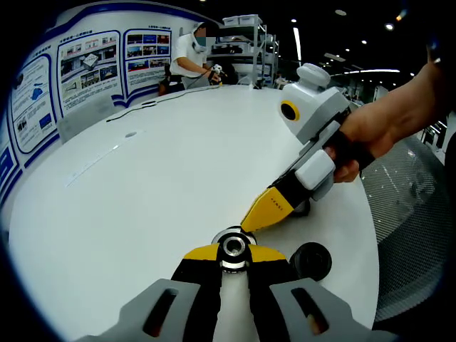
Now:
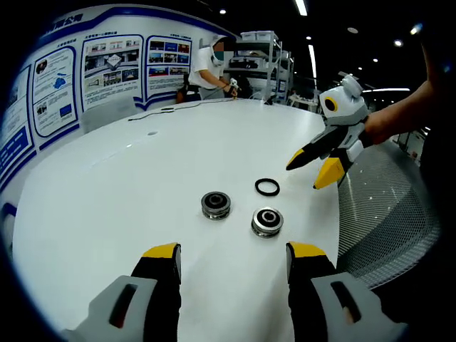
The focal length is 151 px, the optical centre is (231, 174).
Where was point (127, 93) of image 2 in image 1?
[107, 92]
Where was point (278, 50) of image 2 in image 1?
[263, 34]
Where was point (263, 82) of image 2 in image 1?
[248, 67]
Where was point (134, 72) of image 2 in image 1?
[112, 69]
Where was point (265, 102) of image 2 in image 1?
[254, 87]
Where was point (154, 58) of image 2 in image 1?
[132, 52]
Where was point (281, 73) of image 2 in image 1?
[267, 56]
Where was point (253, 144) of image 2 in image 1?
[257, 138]
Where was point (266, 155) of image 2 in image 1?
[277, 152]
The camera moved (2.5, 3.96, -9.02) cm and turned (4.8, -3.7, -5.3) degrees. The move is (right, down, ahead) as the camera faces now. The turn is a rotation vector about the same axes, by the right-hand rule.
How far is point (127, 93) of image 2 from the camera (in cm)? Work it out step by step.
Same point in image 1: (107, 92)
Lens distortion: too large to triangulate
Estimated depth ≈ 155.3 cm
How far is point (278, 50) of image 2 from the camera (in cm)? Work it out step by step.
Same point in image 1: (263, 34)
Lens distortion: too large to triangulate
Estimated depth ≈ 200.4 cm
